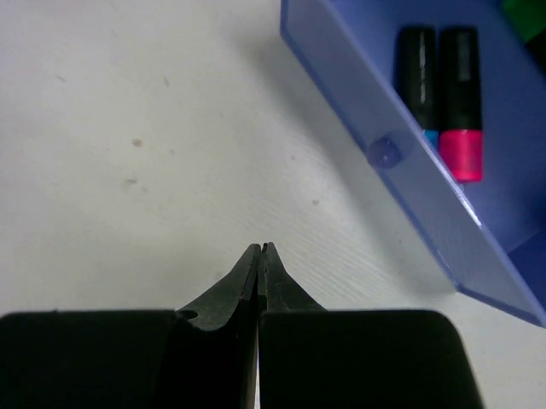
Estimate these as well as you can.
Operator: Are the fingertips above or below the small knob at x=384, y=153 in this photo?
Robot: below
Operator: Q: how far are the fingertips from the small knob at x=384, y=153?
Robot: 3.7 inches
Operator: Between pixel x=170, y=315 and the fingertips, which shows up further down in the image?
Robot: pixel x=170, y=315
